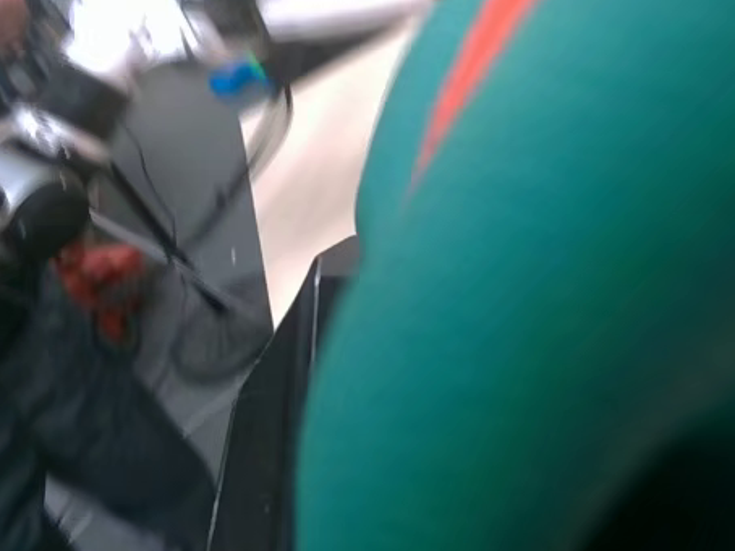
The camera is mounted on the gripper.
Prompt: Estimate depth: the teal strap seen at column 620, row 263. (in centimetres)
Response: Approx. 4.9 cm.

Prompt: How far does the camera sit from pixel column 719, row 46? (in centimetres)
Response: Approx. 4.6 cm.

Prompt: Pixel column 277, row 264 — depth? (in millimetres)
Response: Approx. 555 mm.

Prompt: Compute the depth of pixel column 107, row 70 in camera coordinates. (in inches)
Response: Approx. 16.7 in.

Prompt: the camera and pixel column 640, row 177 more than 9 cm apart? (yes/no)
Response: No.

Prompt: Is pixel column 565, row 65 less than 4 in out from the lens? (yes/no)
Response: Yes.

